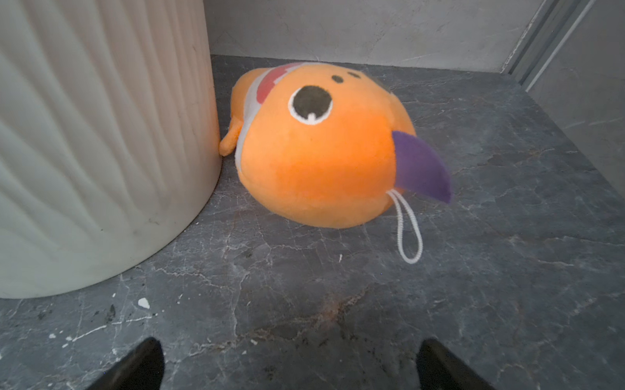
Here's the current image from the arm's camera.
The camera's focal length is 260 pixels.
* **estimated depth of the spot at column 460, row 155:** 0.277 metres
* **deeper of the spot at column 243, row 14 and the spot at column 272, row 110:** the spot at column 243, row 14
* **depth of the spot at column 199, row 22:** 0.149 metres
* **nearer to lens (the orange plush seen at column 322, row 149 / the spot at column 203, row 259):** the orange plush seen at column 322, row 149
* **the orange plush seen at column 322, row 149 → the spot at column 272, row 110 length:** 0.037 metres
* **shallower of the spot at column 270, row 362 and the spot at column 502, row 52:** the spot at column 270, row 362
* **the spot at column 502, row 52–the spot at column 460, row 155 distance:** 0.255 metres
